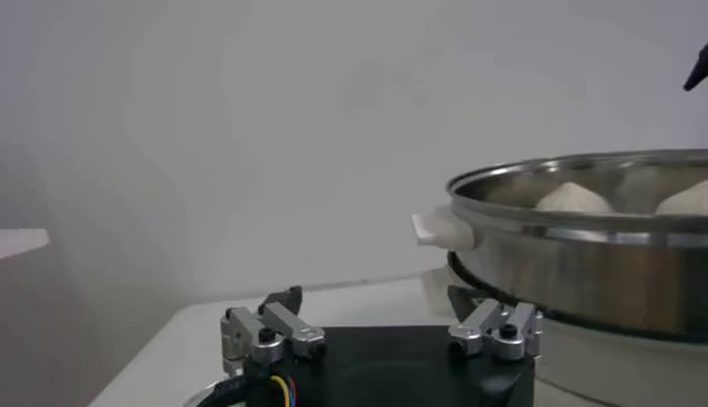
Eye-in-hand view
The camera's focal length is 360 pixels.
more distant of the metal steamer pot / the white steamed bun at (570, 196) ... the white steamed bun
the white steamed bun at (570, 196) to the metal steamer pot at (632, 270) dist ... 19.5cm
